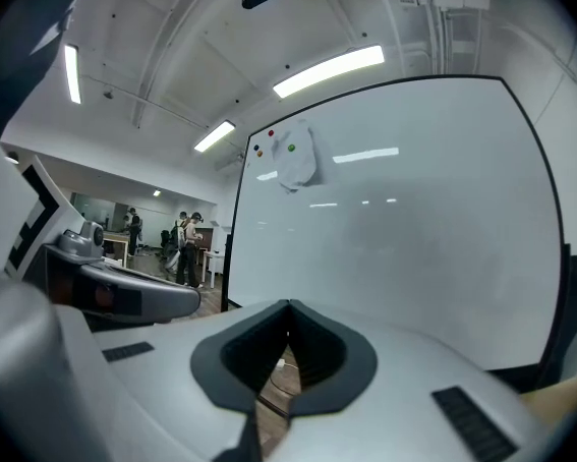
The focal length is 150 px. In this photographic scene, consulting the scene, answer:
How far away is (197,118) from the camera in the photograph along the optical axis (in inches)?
89.52

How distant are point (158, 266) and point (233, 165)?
3.662 meters

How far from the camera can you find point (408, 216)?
32.4 cm

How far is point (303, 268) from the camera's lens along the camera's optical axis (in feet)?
1.596

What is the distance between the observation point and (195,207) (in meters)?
4.525

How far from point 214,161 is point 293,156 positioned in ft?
13.374

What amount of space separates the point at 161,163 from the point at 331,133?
12.944ft

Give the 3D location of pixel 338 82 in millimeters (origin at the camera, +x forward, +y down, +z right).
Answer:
(1500, -1987, 677)

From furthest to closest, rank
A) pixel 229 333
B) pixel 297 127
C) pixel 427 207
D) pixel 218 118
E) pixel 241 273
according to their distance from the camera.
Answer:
1. pixel 218 118
2. pixel 241 273
3. pixel 297 127
4. pixel 427 207
5. pixel 229 333

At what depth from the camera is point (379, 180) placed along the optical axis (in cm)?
37.6

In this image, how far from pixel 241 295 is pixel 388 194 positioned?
2.214 feet

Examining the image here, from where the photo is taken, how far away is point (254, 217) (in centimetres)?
65.4

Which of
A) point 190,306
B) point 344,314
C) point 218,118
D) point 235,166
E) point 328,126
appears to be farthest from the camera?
point 235,166

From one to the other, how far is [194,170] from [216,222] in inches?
59.18

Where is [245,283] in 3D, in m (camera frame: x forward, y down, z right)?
(0.640, 0.229, -0.185)

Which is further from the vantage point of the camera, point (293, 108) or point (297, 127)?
point (293, 108)

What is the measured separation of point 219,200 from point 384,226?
440.2 centimetres

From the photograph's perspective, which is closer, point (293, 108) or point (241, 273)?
point (241, 273)

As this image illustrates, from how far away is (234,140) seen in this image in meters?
2.932

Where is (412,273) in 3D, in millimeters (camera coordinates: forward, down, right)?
(304, 104, 296)

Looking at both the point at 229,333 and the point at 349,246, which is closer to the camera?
the point at 229,333

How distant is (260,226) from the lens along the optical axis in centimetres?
62.8

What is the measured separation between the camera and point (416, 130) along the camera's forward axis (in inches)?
12.24
